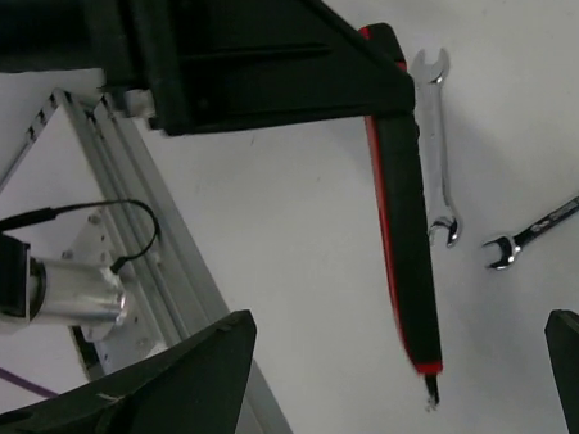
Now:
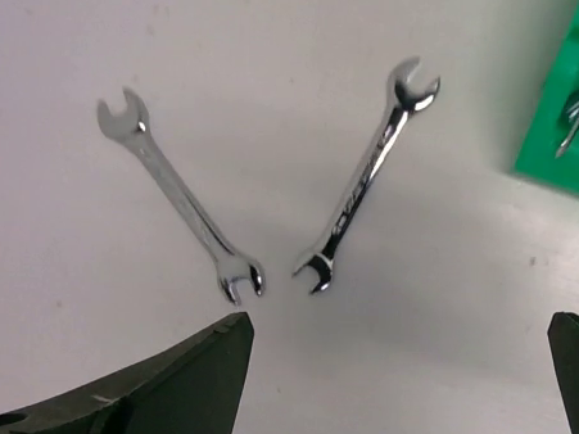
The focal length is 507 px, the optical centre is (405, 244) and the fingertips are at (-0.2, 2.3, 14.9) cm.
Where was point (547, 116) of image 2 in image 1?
out of view
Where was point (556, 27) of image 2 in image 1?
out of view
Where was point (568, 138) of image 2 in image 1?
out of view
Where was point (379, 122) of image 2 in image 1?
out of view
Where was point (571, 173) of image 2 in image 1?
out of view
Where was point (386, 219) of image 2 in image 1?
out of view
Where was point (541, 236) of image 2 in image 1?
out of view
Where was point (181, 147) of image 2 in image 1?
[456, 111]
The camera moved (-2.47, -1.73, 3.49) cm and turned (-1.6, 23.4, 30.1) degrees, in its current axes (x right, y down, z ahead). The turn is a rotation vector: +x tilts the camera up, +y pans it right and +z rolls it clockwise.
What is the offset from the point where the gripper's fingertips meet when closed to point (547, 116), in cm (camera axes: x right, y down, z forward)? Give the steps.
In image 1: out of view, so can't triangulate
Depth ≈ 23.3 cm
Right of the camera = (x − centre x) × depth ÷ focal length = (547 − 405) × 23.3 ÷ 507 = 6.5 cm
Down from the camera = (y − centre y) × depth ÷ focal length = (116 − 244) × 23.3 ÷ 507 = -5.9 cm
From the fingertips = (right, down, depth) − fingertips = (6.5, -5.9, 23.3) − (-0.2, 2.3, 14.9) = (6.7, -8.2, 8.4) cm
Between the fingers? no
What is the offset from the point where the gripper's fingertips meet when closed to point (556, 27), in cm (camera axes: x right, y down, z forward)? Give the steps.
In image 1: out of view, so can't triangulate
Depth ≈ 28.4 cm
Right of the camera ≈ 8.6 cm
Down from the camera ≈ -12.3 cm
From the fingertips = (right, down, depth) − fingertips = (8.6, -12.3, 28.4) − (-0.2, 2.3, 14.9) = (8.8, -14.6, 13.5) cm
Between the fingers? no
